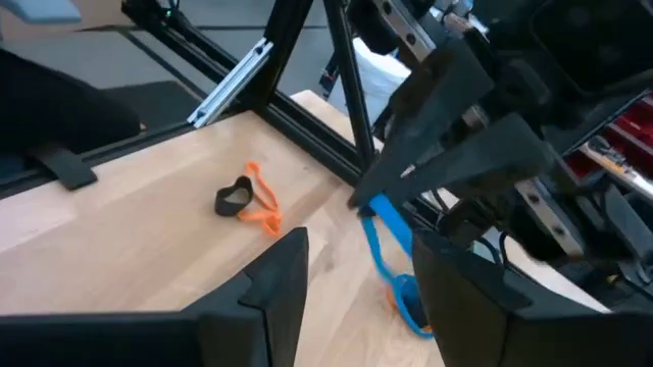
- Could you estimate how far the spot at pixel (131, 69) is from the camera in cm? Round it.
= 172
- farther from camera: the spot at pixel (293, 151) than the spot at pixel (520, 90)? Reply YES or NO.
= YES
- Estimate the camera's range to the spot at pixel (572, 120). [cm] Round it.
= 15
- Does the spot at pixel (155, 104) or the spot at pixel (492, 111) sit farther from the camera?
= spot at pixel (155, 104)
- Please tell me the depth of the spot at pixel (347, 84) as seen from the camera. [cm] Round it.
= 42
